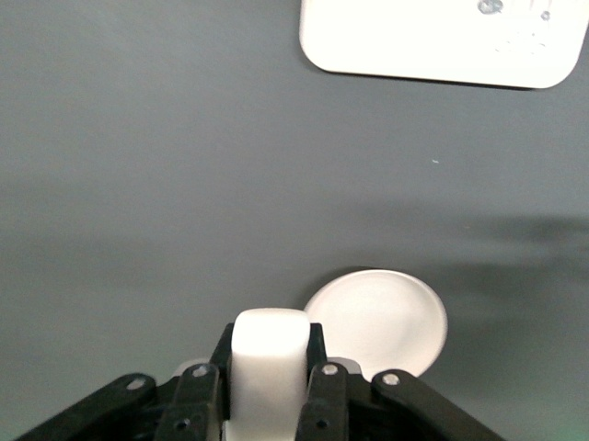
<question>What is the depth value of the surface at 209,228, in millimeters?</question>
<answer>about 463 mm</answer>
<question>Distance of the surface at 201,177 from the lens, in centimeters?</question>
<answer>about 44.2 cm</answer>
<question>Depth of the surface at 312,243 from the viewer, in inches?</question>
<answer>about 18.5 in</answer>
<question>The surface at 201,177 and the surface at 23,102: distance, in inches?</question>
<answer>about 8.6 in</answer>
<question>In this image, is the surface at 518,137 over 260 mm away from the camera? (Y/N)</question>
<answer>Y</answer>
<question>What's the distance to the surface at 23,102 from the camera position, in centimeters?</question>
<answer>about 41.2 cm</answer>
